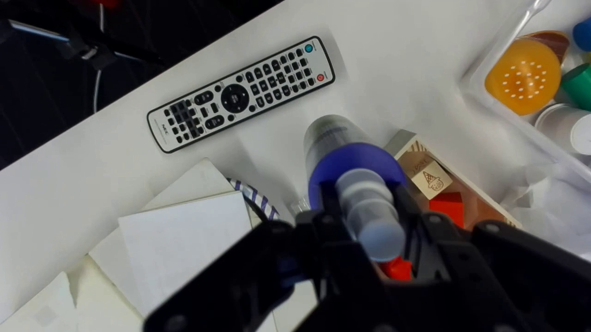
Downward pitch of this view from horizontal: 81 degrees
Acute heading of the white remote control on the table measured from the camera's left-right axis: 23 degrees
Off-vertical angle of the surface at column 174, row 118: 88 degrees
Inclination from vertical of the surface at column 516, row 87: 80 degrees
